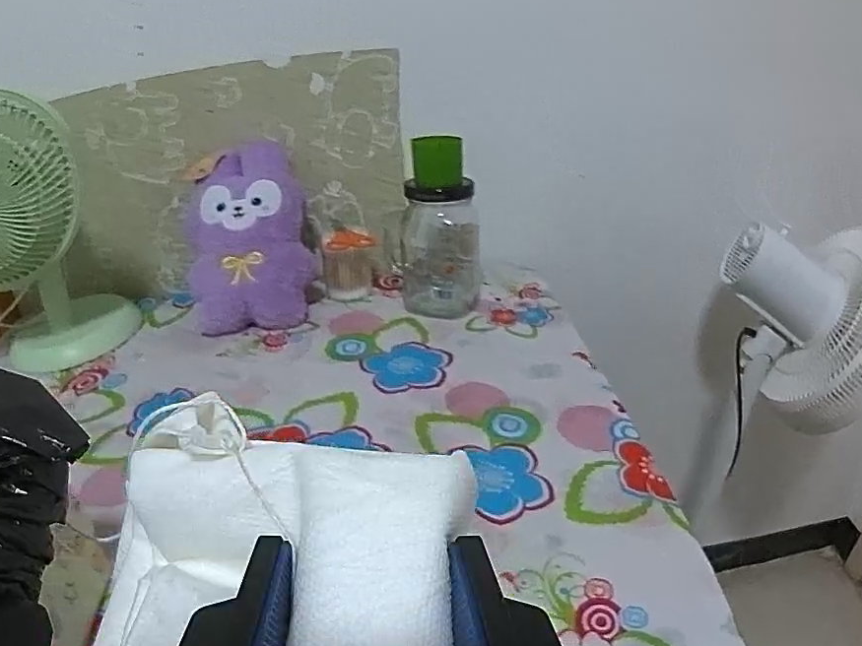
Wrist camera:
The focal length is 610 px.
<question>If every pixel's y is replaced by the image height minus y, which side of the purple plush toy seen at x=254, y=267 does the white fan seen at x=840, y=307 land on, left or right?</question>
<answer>Right</answer>
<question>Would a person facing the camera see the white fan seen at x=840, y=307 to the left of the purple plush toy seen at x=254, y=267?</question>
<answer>Yes</answer>
